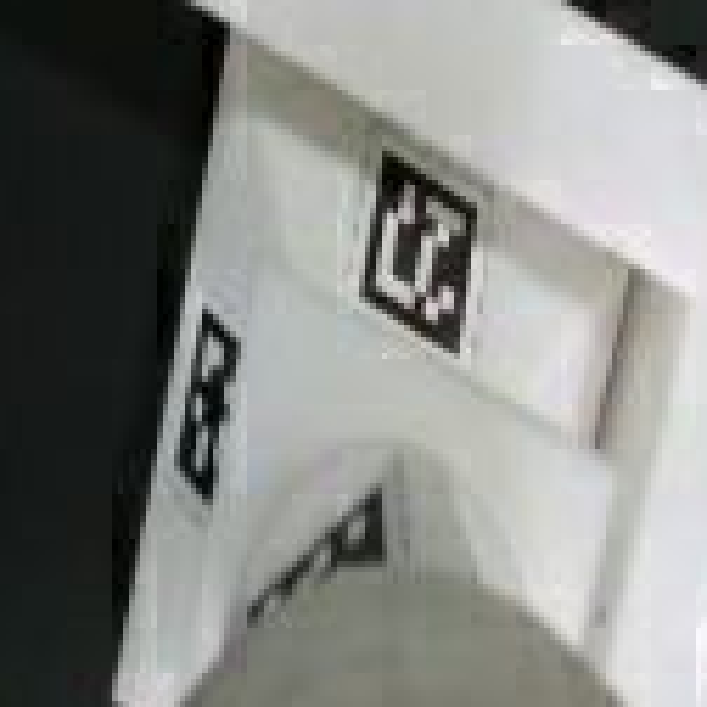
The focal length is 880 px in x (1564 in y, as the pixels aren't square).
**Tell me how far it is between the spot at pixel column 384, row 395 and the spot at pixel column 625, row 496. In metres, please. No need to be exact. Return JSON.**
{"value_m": 0.06}

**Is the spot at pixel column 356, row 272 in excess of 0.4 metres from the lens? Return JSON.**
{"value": false}

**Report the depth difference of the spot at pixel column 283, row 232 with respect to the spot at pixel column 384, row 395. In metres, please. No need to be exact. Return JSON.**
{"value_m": 0.04}

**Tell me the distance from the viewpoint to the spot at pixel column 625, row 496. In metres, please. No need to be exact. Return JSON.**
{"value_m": 0.17}

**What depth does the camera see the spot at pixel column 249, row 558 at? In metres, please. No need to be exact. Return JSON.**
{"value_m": 0.13}

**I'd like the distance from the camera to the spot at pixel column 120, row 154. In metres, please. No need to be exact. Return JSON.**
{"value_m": 0.19}

